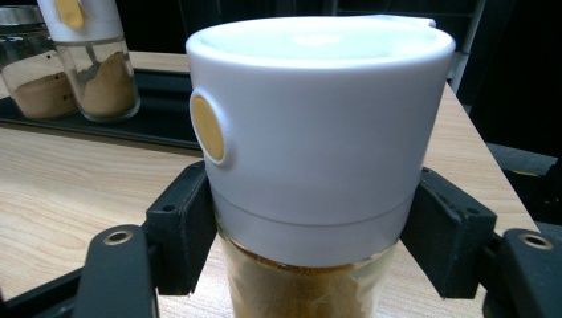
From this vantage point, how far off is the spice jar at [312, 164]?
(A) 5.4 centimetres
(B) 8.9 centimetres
(A)
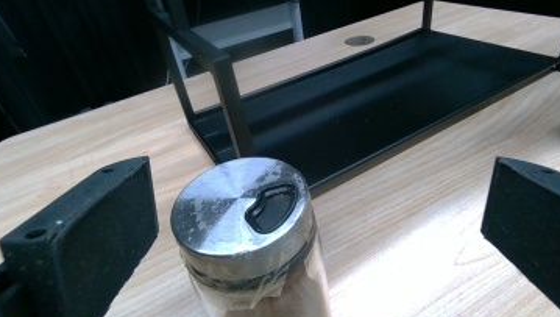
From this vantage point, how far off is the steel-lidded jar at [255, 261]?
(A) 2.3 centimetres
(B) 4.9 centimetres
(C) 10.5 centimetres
(C)
